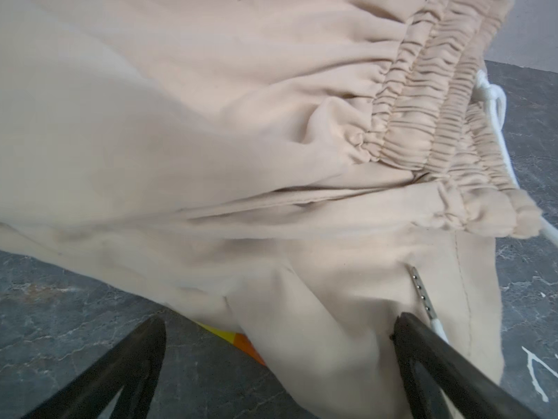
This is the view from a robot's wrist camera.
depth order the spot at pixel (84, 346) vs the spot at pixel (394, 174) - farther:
spot at pixel (84, 346)
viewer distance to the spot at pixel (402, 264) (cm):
11.3
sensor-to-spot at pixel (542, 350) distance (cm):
14.9
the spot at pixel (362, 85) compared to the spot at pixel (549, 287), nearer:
spot at pixel (362, 85)
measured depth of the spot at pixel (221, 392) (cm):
12.3
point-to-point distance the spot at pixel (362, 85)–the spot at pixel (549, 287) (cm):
19.8
